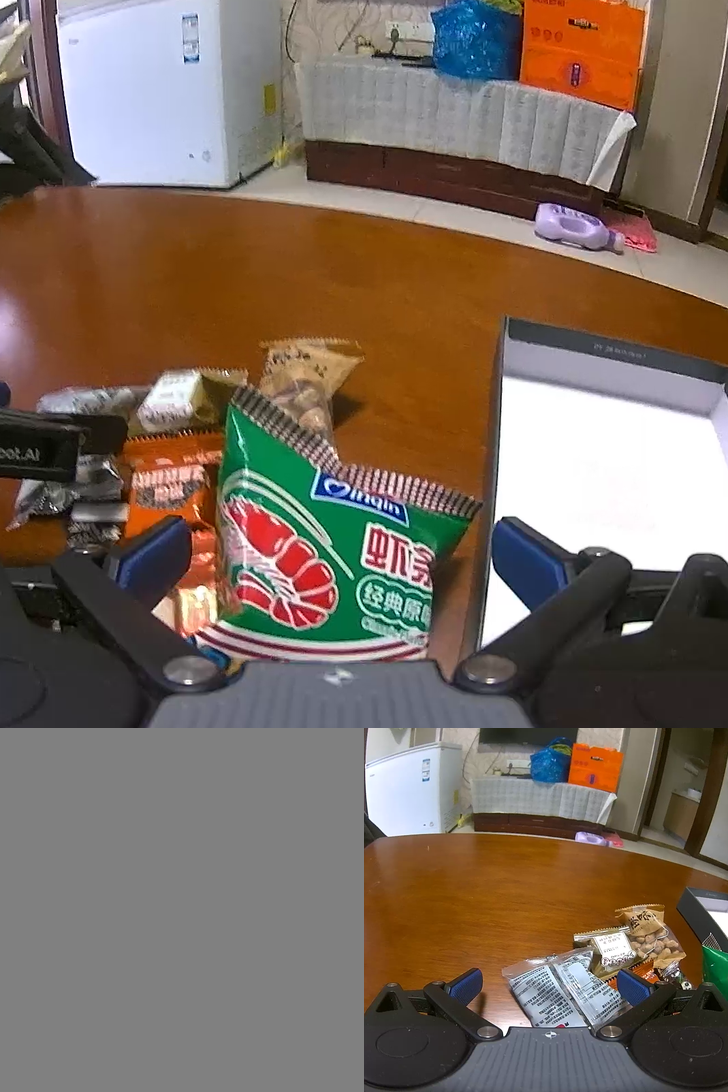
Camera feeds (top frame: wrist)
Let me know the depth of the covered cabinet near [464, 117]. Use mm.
approximately 1597 millimeters
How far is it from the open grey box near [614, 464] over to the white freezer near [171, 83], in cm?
approximately 199.0 centimeters
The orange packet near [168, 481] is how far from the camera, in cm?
approximately 23.0 centimeters
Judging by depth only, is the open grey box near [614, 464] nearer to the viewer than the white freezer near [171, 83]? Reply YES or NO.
YES
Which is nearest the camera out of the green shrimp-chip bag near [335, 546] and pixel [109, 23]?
the green shrimp-chip bag near [335, 546]
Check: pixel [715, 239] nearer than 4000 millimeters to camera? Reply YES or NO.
YES
